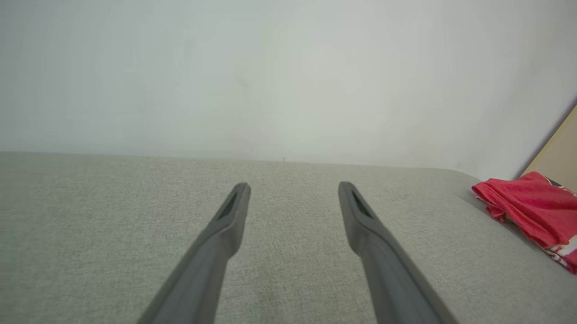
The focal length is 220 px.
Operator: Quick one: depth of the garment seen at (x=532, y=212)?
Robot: ~0.308 meters
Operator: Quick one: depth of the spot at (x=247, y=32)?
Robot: ~0.429 meters
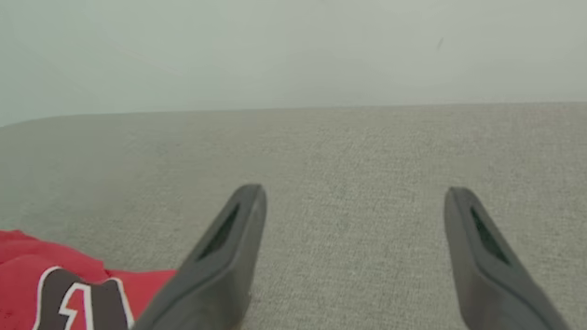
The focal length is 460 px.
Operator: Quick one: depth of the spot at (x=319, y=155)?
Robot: ~0.356 meters
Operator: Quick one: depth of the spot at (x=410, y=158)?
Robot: ~0.324 meters
